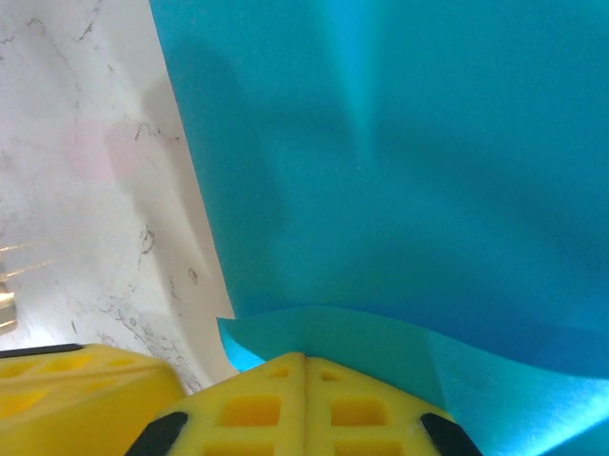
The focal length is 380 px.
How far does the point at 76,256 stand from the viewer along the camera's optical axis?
177mm

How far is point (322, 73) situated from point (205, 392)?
0.208 ft

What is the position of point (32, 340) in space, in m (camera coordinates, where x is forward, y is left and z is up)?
(0.276, 0.202, -0.082)

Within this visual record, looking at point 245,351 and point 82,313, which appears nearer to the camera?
point 245,351

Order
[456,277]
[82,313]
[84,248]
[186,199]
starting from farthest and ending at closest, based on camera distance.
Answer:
[82,313] > [84,248] > [186,199] > [456,277]

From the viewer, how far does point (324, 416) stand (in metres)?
0.063

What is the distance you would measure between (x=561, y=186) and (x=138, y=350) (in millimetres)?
160

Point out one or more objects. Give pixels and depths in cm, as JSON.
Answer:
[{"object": "paper", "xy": [399, 142], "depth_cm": 6.2}]

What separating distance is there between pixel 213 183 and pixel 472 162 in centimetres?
6.3

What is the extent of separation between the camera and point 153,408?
77 mm

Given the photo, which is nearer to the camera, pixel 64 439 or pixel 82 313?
pixel 64 439

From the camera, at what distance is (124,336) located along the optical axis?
0.164 meters

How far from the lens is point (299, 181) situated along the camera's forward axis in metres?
0.078

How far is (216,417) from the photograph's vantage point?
64 mm

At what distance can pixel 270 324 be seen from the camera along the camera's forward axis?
3.65 inches

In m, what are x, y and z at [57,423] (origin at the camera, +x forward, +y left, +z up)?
(0.064, 0.043, -0.033)

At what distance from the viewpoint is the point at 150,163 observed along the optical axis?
11.6 centimetres
